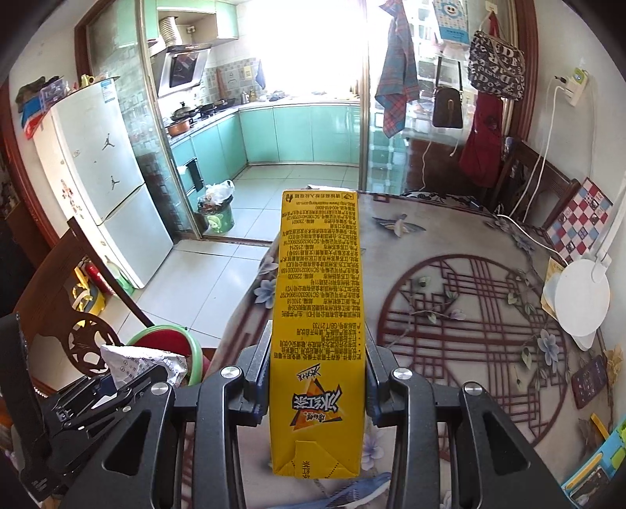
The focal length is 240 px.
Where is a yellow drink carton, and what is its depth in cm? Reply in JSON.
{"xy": [319, 313], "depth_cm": 9.5}
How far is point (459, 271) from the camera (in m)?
0.43
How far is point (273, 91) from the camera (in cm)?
238.1
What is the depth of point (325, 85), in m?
2.23
